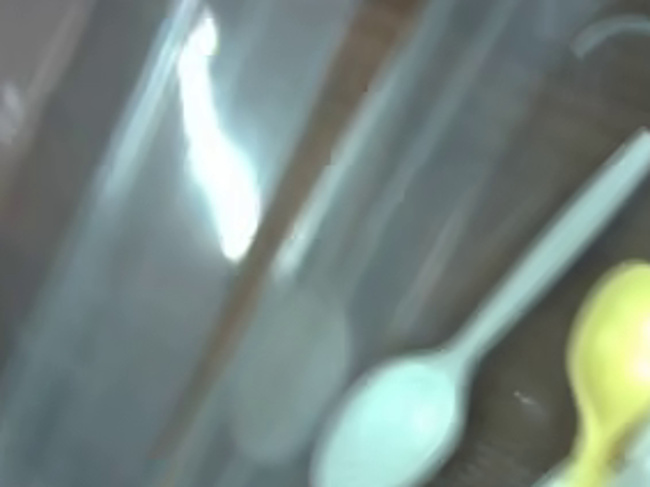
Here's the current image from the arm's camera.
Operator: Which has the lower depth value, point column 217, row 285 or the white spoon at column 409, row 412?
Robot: the white spoon at column 409, row 412
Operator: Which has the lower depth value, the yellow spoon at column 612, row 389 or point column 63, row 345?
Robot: the yellow spoon at column 612, row 389
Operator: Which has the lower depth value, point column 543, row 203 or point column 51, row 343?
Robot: point column 543, row 203
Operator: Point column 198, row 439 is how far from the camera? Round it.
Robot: 29 cm
